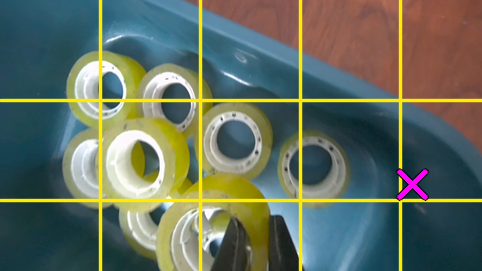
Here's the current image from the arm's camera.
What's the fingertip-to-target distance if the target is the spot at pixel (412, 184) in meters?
roughly 0.085 m

